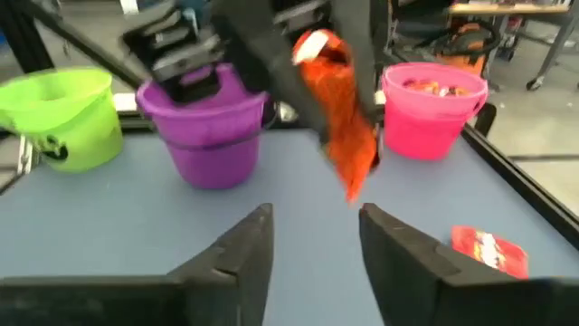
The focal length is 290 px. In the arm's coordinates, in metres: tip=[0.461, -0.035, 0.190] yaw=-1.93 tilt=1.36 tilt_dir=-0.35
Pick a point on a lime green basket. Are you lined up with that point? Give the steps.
Lime green basket: pixel (57, 104)
Spot straight below the gripper: below the image
Gap right in the image: about -0.317 m
Gap up in the image: about 0.274 m
Image right, in the arm's axes = (cos(yaw), sin(yaw)) = (cos(-1.93), sin(-1.93)) = (-0.352, -0.936)
Image up, in the arm's axes = (-sin(yaw), cos(yaw)) = (0.936, -0.352)
Move = gap right * image right + gap up * image up = -0.317 * (-0.352, -0.936) + 0.274 * (0.936, -0.352) = (0.368, 0.200) m
Goal = tip + move = (0.461, -0.035) + (0.368, 0.200) = (0.829, 0.165) m
Length of the move = sqrt(0.368^2 + 0.200^2) = 0.419 m
Lined up (within 0.02 m)? 0.419 >= 0.02, so no
